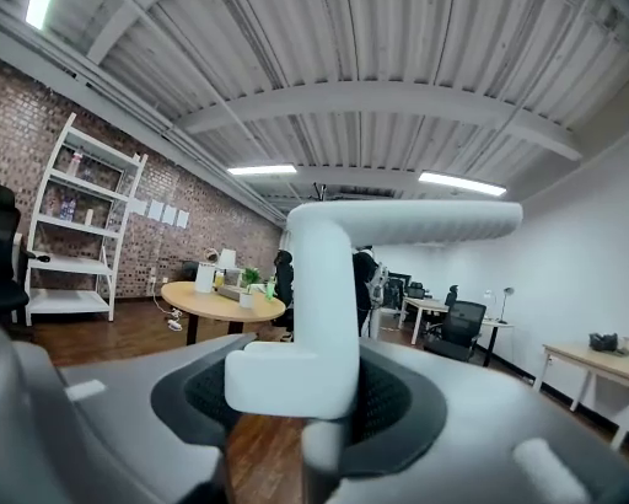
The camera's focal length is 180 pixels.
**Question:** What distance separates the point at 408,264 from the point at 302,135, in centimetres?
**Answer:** 421 cm.

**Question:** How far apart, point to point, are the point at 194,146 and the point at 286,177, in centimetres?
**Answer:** 182 cm.

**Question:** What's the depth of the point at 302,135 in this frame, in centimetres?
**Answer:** 254 cm.

